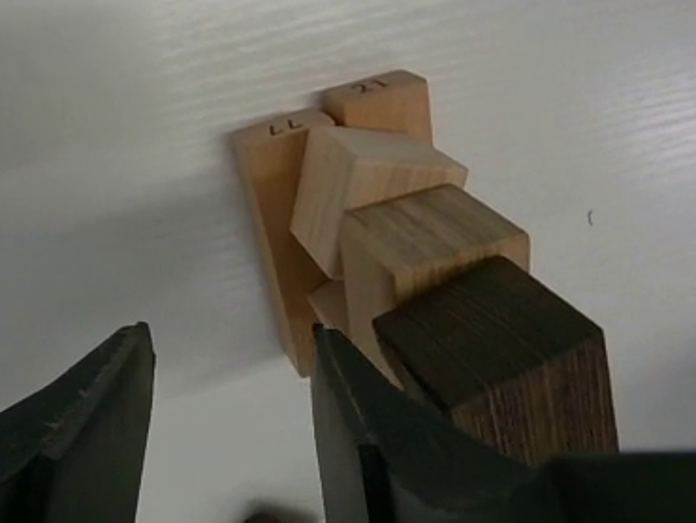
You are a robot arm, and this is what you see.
greater camera distance (pixel (352, 164), the dark brown block @ (499, 362))	pixel (352, 164)
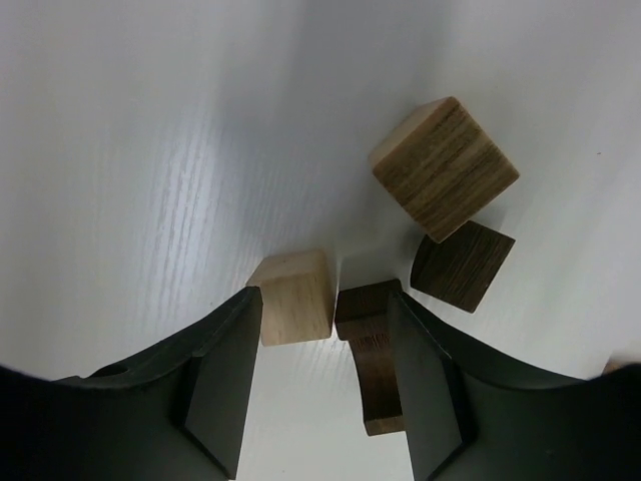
greater camera distance (the mid-brown cube @ (446, 166), the light tan cube @ (292, 298))	the light tan cube
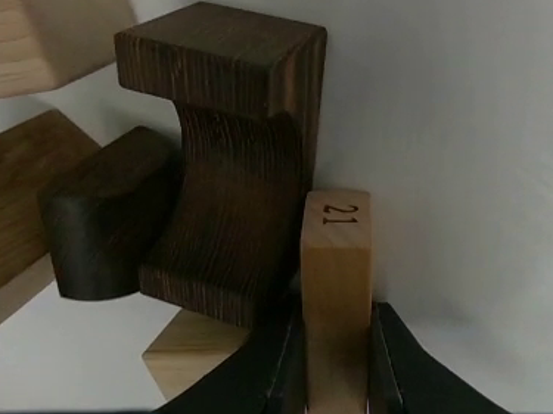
greater camera distance (pixel (52, 372), the dark brown curved block @ (232, 146))	pixel (52, 372)
